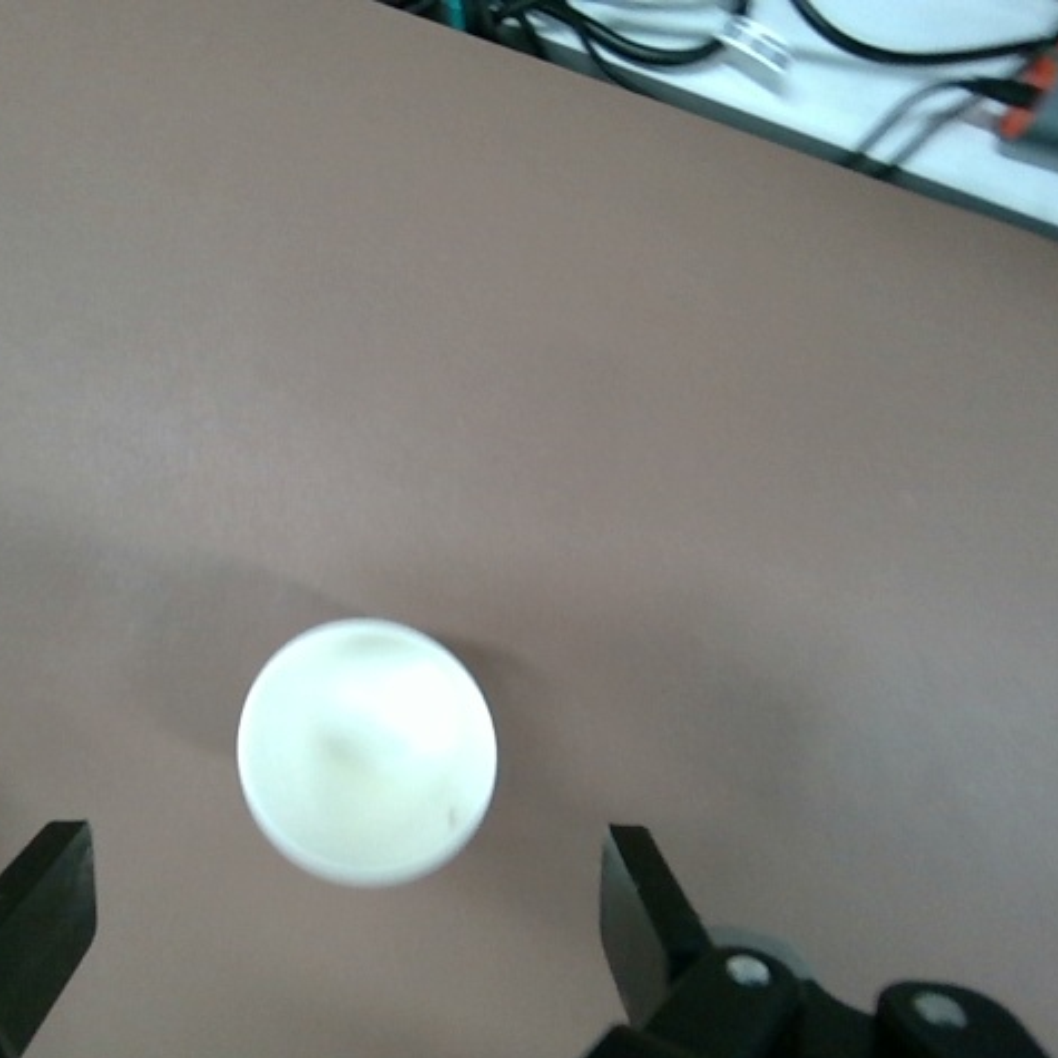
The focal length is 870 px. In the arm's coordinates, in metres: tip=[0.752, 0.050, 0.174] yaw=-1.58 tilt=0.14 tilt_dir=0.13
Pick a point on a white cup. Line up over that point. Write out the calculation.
White cup: at (366, 747)
Where the gripper would land: (376, 756)
Offset right in the picture ≈ -0.003 m
Offset up in the picture ≈ 0.003 m
Picture right, in the arm's axes = (cos(yaw), sin(yaw)) = (cos(-1.58), sin(-1.58)) = (-0.009, -1.000)
Picture up, in the arm's axes = (-sin(yaw), cos(yaw)) = (1.000, -0.009)
Move = offset right * picture right + offset up * picture up = -0.003 * (-0.009, -1.000) + 0.003 * (1.000, -0.009) = (0.003, 0.003) m
Target = tip + move = (0.752, 0.050) + (0.003, 0.003) = (0.755, 0.053) m
Distance to move = sqrt(0.003^2 + 0.003^2) = 0.004 m
Lined up before the move (within 0.02 m)? 0.004 < 0.02, so yes
